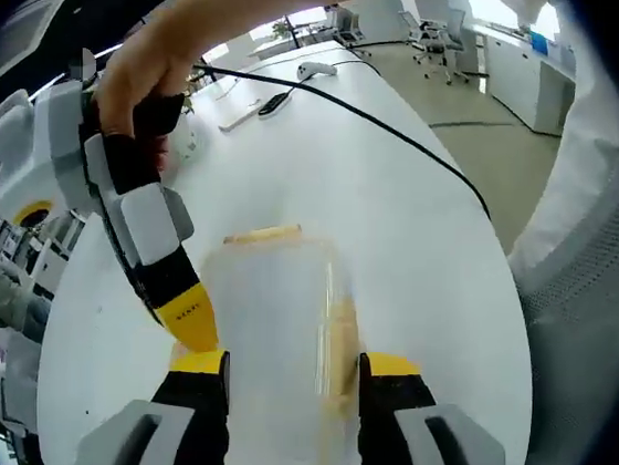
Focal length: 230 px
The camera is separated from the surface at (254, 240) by 27.0cm.
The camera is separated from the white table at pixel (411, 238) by 21.2cm.
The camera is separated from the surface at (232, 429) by 14.5cm.
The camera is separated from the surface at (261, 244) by 26.4cm.
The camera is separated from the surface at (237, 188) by 34.9cm.
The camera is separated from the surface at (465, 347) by 13.8cm.
